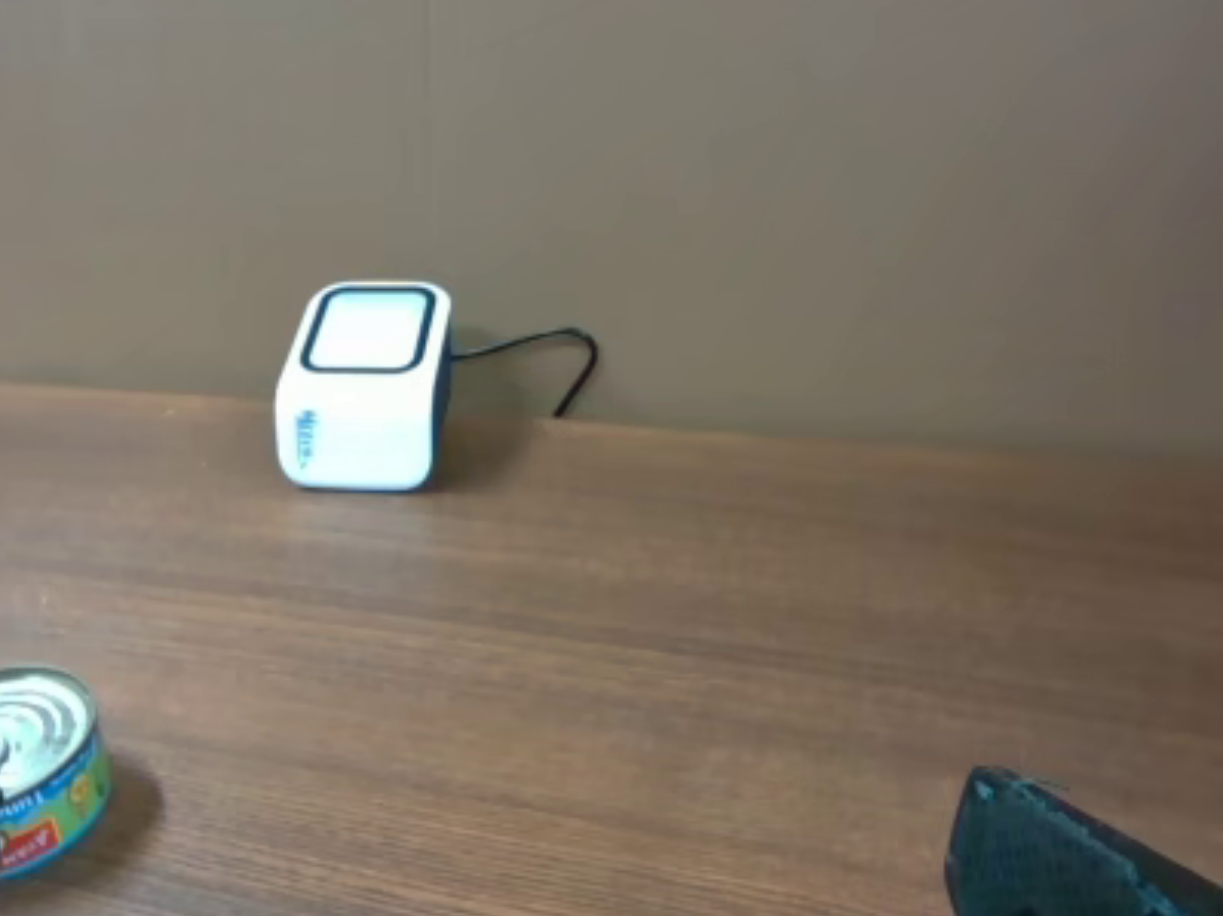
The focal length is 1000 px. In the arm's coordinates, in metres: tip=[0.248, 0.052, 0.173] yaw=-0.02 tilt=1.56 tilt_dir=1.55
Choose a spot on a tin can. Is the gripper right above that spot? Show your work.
Tin can: at (7, 721)
Spot straight below the gripper: below the image
Offset right in the image ≈ -0.169 m
Offset up in the image ≈ 0.201 m
Image right, in the arm's axes = (cos(yaw), sin(yaw)) = (cos(-0.02), sin(-0.02)) = (1.000, -0.020)
Image up, in the arm's axes = (-sin(yaw), cos(yaw)) = (0.020, 1.000)
Move = offset right × image right + offset up × image up = -0.169 × (1.000, -0.020) + 0.201 × (0.020, 1.000) = (-0.165, 0.204) m
New position = tip + move = (0.248, 0.052) + (-0.165, 0.204) = (0.083, 0.256) m
Distance to move = √((-0.165)² + 0.204²) = 0.262 m
Lined up (within 0.02 m)? 0.262 ≥ 0.02, so no
